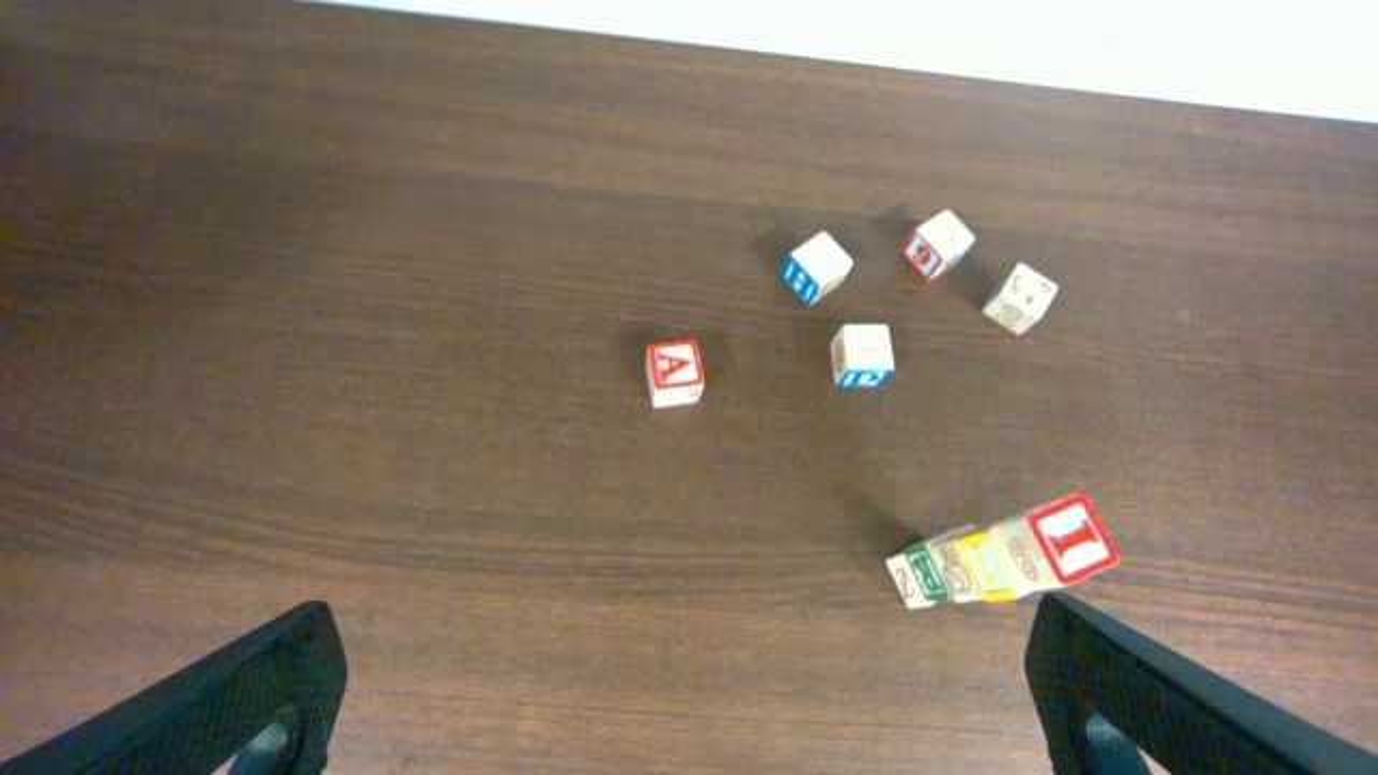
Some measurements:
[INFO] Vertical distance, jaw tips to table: 31.3cm
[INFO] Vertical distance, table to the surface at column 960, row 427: 0.0cm
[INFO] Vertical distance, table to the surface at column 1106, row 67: 2.5cm
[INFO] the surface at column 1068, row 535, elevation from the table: 15.1cm
